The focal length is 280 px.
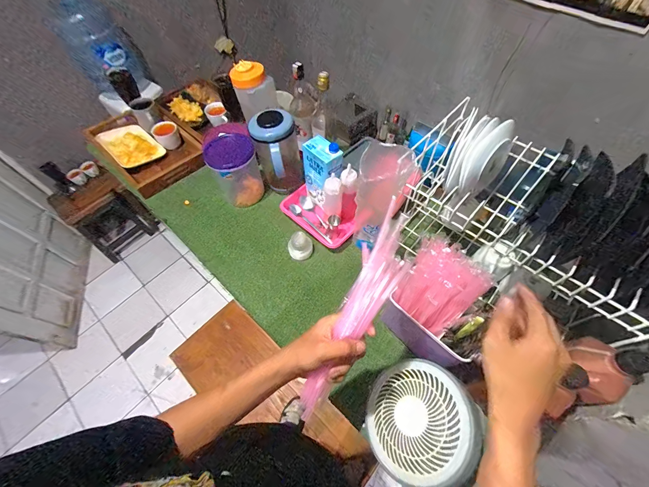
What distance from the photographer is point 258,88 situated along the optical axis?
794mm

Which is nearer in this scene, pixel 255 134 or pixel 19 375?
pixel 255 134

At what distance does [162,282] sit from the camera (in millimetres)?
1819

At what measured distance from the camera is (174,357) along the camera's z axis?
1315 millimetres

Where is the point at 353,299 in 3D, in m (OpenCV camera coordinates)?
(0.037, 0.071, 0.357)

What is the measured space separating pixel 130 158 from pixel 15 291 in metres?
0.97

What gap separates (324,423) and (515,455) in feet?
3.59

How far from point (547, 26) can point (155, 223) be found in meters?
2.48

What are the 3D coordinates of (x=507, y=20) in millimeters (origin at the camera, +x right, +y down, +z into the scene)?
(831, -1009, 1267)

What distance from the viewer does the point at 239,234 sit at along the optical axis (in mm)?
816

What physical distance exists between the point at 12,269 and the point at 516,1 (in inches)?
101.22

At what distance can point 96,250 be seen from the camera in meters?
1.83

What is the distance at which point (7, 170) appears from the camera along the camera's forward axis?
4.698 ft

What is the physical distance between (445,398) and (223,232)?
680 millimetres

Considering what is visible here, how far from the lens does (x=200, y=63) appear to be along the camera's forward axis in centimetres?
192.2

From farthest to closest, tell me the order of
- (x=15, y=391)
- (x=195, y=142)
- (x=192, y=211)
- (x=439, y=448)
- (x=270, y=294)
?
(x=15, y=391) → (x=195, y=142) → (x=192, y=211) → (x=270, y=294) → (x=439, y=448)

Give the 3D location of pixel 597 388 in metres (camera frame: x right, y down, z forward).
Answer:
(0.395, 0.210, 0.404)

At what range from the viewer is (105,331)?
5.586 ft

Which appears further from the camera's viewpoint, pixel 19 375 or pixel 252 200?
pixel 19 375

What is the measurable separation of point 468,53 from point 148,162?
65.20 inches

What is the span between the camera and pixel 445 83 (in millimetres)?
1698

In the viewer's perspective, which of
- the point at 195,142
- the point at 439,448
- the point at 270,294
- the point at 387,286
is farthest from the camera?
the point at 195,142

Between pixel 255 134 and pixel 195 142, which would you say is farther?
pixel 195 142
